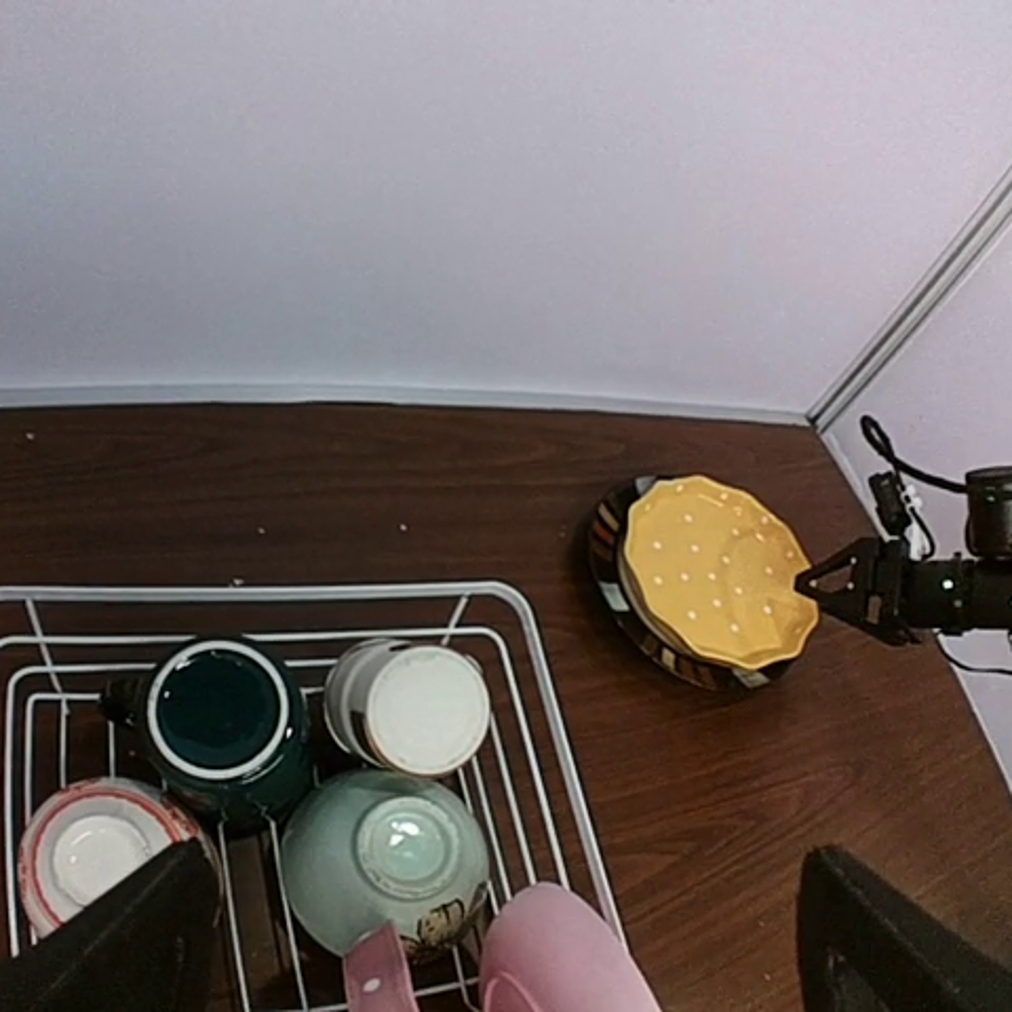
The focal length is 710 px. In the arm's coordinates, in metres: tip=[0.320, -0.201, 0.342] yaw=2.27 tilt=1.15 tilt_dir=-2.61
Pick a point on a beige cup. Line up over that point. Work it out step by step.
Beige cup: pixel (407, 707)
Spot straight below the gripper: (301, 975)
Error right in the picture ≈ 0.027 m
Error up in the picture ≈ 0.127 m
Picture right, in the arm's axes = (cos(yaw), sin(yaw)) = (cos(2.27), sin(2.27)) = (-0.644, 0.765)
Picture up, in the arm's axes = (-sin(yaw), cos(yaw)) = (-0.765, -0.644)
Move = error right × picture right + error up × picture up = 0.027 × (-0.644, 0.765) + 0.127 × (-0.765, -0.644) = (-0.115, -0.061) m
New position = tip + move = (0.320, -0.201) + (-0.115, -0.061) = (0.205, -0.262) m
Length of the move = √((-0.115)² + (-0.061)²) = 0.130 m
Lined up to begin with (within 0.02 m)? 0.130 ≥ 0.02, so no
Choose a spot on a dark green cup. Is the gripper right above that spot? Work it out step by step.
Dark green cup: pixel (220, 715)
Spot straight below the gripper: (301, 975)
Error right in the picture ≈ -0.060 m
Error up in the picture ≈ 0.108 m
Picture right, in the arm's axes = (cos(yaw), sin(yaw)) = (cos(2.27), sin(2.27)) = (-0.644, 0.765)
Picture up, in the arm's axes = (-sin(yaw), cos(yaw)) = (-0.765, -0.644)
Move = error right × picture right + error up × picture up = -0.060 × (-0.644, 0.765) + 0.108 × (-0.765, -0.644) = (-0.044, -0.115) m
New position = tip + move = (0.320, -0.201) + (-0.044, -0.115) = (0.276, -0.316) m
Length of the move = √((-0.044)² + (-0.115)²) = 0.123 m
Lined up (within 0.02 m)? 0.123 ≥ 0.02, so no
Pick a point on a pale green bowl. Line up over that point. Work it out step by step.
Pale green bowl: pixel (384, 848)
Spot straight below the gripper: (301, 975)
Error right in the picture ≈ 0.028 m
Error up in the picture ≈ 0.064 m
Picture right, in the arm's axes = (cos(yaw), sin(yaw)) = (cos(2.27), sin(2.27)) = (-0.644, 0.765)
Picture up, in the arm's axes = (-sin(yaw), cos(yaw)) = (-0.765, -0.644)
Move = error right × picture right + error up × picture up = 0.028 × (-0.644, 0.765) + 0.064 × (-0.765, -0.644) = (-0.067, -0.020) m
New position = tip + move = (0.320, -0.201) + (-0.067, -0.020) = (0.253, -0.221) m
Length of the move = √((-0.067)² + (-0.020)²) = 0.070 m
Lined up to begin with (within 0.02 m)? 0.070 ≥ 0.02, so no
